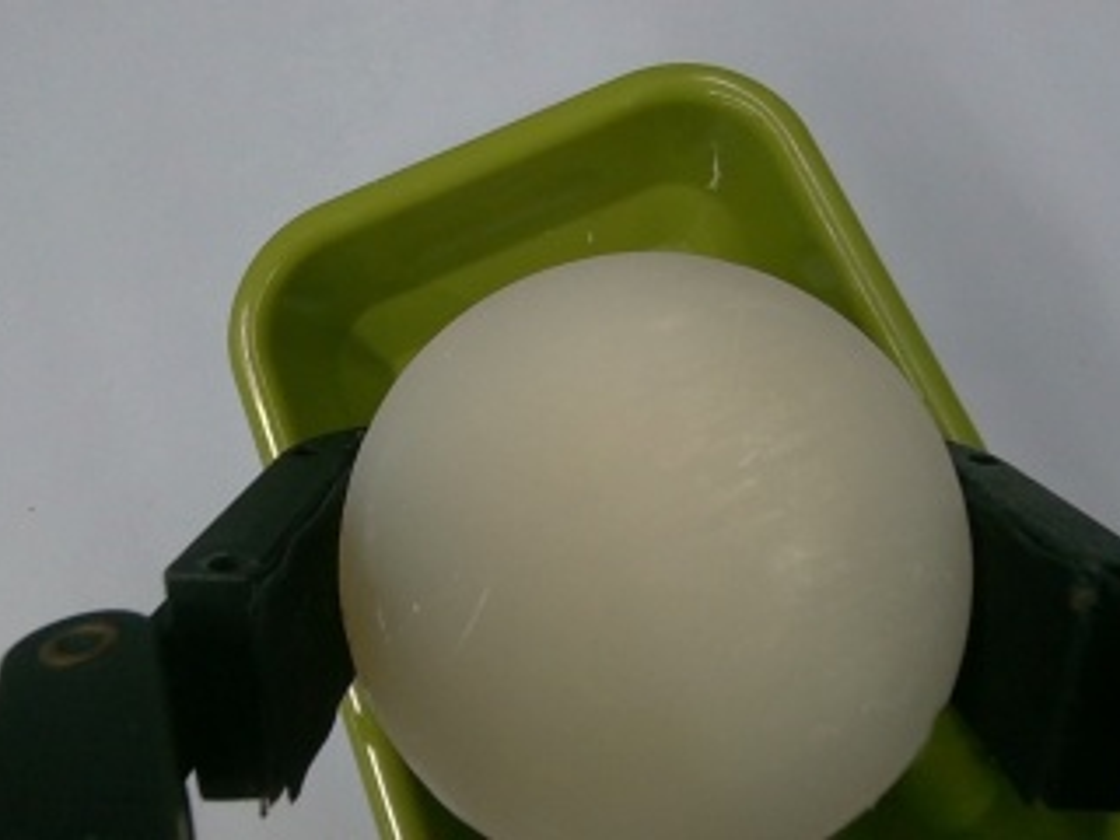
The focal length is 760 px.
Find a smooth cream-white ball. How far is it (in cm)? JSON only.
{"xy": [656, 533], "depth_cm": 7.0}
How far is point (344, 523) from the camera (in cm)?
7.9
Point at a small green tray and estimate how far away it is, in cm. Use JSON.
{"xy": [666, 166], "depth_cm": 12.6}
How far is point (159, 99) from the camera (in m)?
0.168
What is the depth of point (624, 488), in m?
0.071
